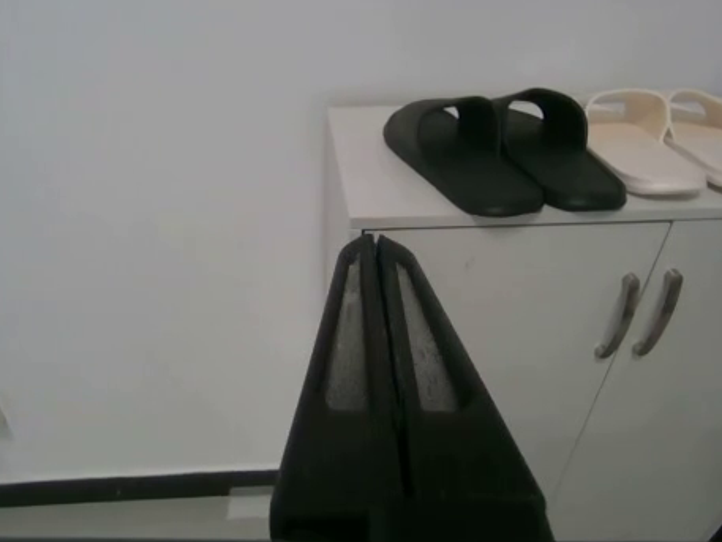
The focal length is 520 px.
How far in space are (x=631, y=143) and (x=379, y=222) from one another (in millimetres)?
266

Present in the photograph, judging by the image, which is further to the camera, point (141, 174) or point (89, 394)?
point (89, 394)

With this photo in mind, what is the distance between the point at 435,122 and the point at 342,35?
162 mm

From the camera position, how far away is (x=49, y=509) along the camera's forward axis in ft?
2.87

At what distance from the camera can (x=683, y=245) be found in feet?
1.34

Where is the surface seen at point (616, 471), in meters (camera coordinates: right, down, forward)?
(0.281, 0.222, 0.580)

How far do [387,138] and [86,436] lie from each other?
0.71 meters

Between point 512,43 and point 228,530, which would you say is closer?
point 512,43

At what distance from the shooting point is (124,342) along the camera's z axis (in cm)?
71.3

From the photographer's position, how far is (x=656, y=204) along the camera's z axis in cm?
39.5

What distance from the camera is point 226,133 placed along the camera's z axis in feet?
1.89

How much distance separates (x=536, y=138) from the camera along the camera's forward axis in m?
0.45

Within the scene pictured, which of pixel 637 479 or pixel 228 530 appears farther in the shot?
pixel 228 530

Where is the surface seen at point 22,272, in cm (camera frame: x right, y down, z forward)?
(-43.4, 0.2, 63.3)

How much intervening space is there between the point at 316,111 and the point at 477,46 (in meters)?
0.19

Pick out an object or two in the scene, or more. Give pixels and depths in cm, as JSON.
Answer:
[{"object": "cabinet", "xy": [493, 301], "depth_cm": 40.9}]

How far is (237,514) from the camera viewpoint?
90.2 centimetres

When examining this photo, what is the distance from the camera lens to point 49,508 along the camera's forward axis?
2.881ft
